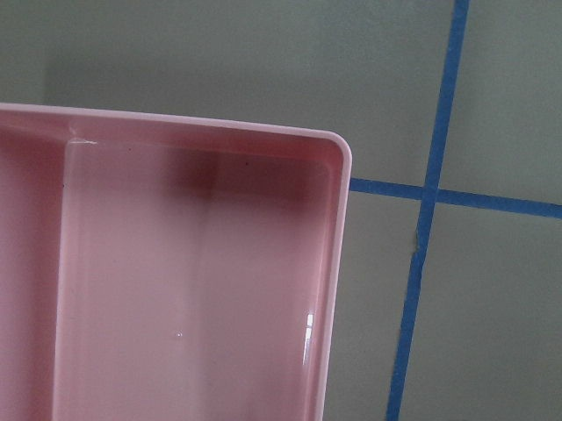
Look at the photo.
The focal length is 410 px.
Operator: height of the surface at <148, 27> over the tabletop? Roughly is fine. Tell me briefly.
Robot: The surface at <148, 27> is 0 millimetres above the tabletop.
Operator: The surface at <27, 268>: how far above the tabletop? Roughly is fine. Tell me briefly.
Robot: The surface at <27, 268> is 33 millimetres above the tabletop.
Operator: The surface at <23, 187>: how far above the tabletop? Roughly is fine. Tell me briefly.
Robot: The surface at <23, 187> is 41 millimetres above the tabletop.
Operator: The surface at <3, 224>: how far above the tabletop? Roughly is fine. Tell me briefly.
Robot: The surface at <3, 224> is 56 millimetres above the tabletop.
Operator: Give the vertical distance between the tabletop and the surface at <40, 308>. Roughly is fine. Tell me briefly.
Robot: Relative to the tabletop, the height of the surface at <40, 308> is 20 millimetres.
